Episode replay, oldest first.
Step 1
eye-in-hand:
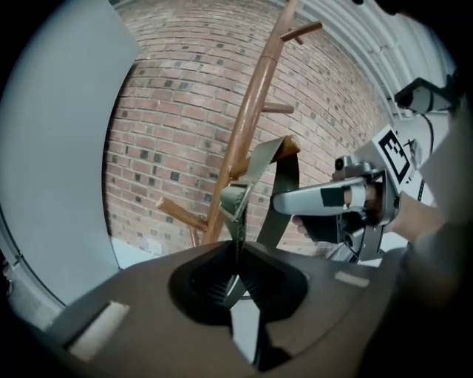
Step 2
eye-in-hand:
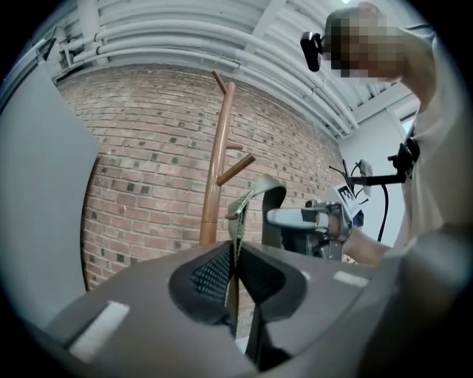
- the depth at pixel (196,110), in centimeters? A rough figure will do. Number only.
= 63
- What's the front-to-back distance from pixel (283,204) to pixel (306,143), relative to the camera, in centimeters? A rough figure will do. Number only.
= 29
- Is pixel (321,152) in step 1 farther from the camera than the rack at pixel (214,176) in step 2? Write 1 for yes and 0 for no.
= 1
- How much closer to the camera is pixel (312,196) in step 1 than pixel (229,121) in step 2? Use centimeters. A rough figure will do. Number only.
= 20
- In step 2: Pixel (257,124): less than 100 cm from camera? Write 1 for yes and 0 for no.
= 1
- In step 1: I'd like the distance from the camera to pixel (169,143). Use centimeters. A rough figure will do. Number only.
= 44
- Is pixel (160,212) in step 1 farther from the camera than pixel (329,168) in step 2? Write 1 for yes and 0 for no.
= 0
